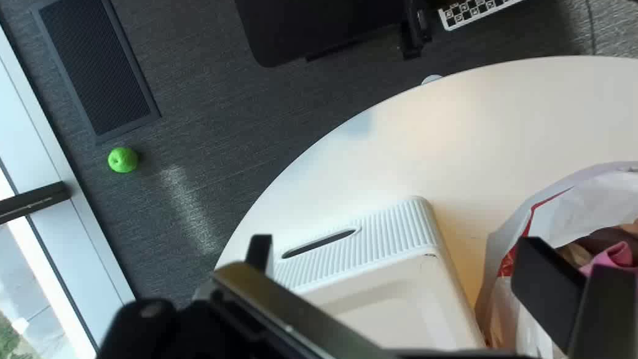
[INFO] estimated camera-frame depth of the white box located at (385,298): 45.3 cm
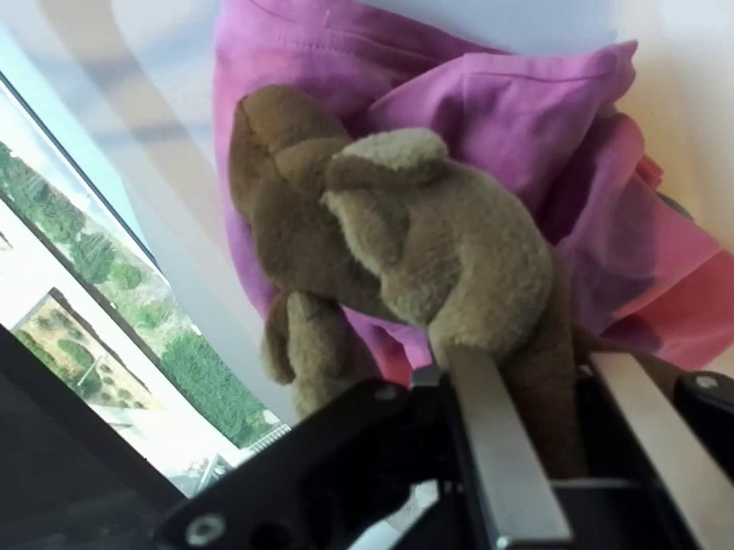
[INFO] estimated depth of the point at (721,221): 21.8 cm
